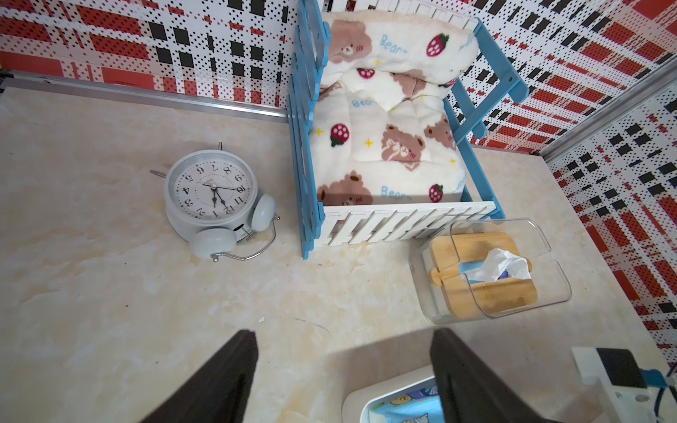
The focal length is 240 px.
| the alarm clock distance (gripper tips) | 25.3 cm |
